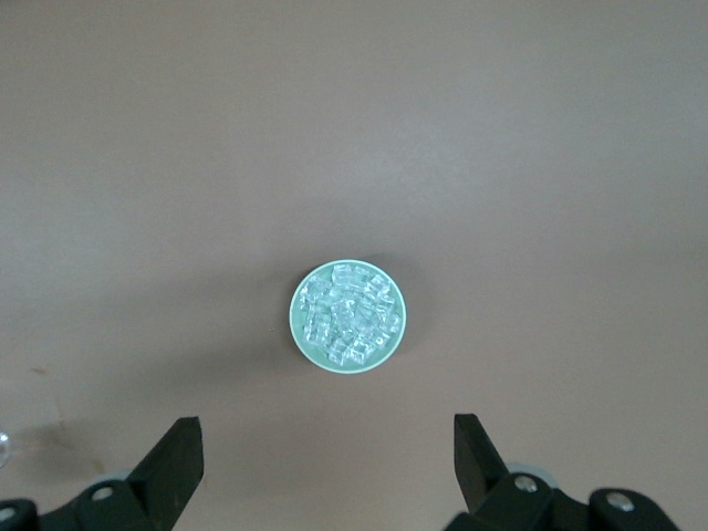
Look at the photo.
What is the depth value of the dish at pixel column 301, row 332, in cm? 50.4
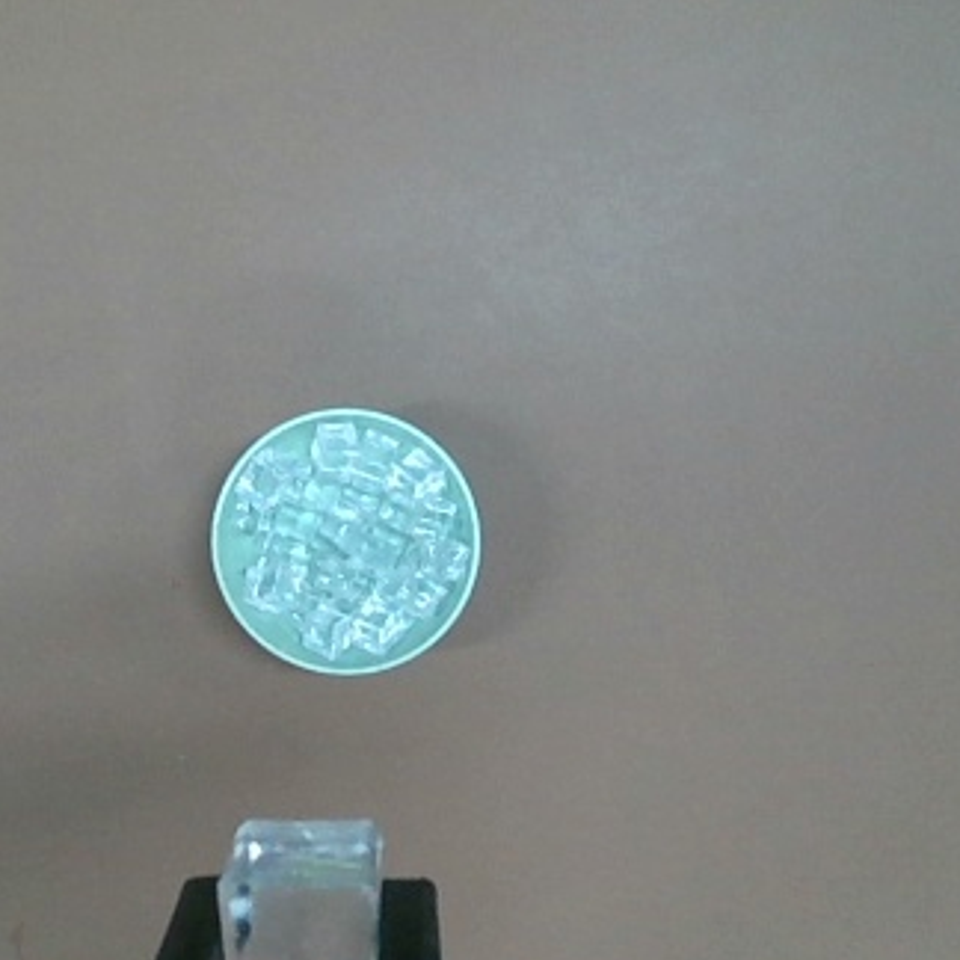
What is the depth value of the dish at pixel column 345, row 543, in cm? 58.8
